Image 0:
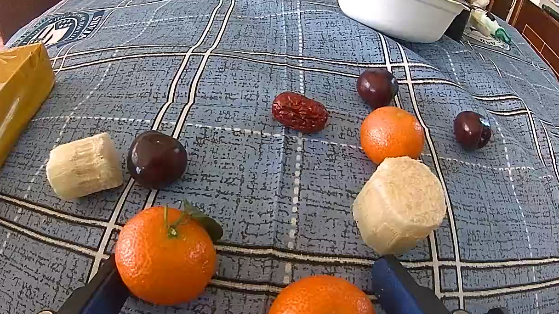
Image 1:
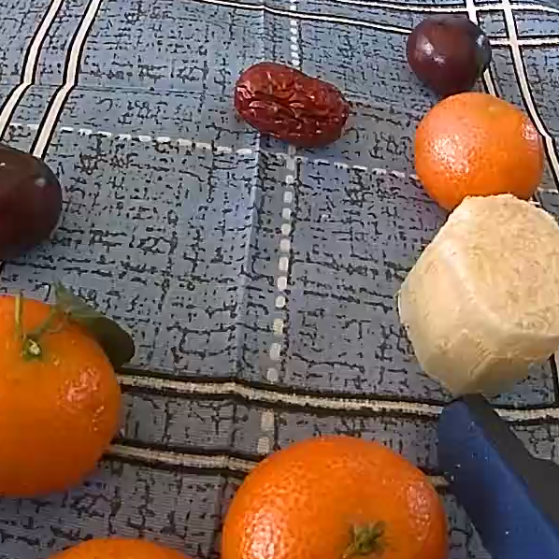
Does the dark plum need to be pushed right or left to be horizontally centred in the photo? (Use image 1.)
left
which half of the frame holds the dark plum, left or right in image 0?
right
